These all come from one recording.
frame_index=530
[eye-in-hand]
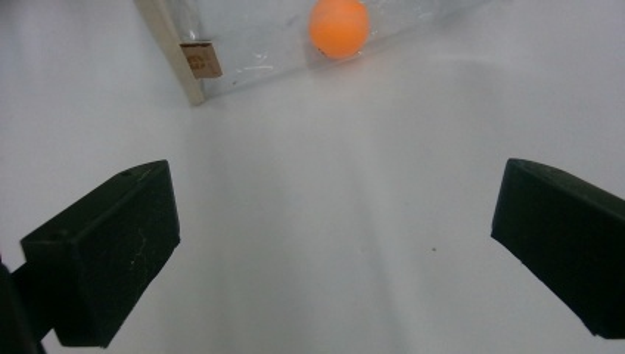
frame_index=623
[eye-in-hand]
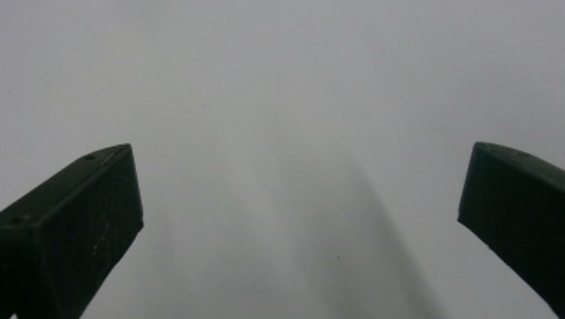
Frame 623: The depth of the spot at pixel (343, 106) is 16.4 cm.
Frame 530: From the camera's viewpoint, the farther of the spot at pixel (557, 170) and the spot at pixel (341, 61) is the spot at pixel (341, 61).
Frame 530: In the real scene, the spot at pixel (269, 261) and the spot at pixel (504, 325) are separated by 15.6 cm, point to point.
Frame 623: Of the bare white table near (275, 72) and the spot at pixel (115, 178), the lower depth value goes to the spot at pixel (115, 178).
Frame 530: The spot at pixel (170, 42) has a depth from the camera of 17.2 cm.
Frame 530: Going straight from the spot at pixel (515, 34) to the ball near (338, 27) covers 13.3 cm.
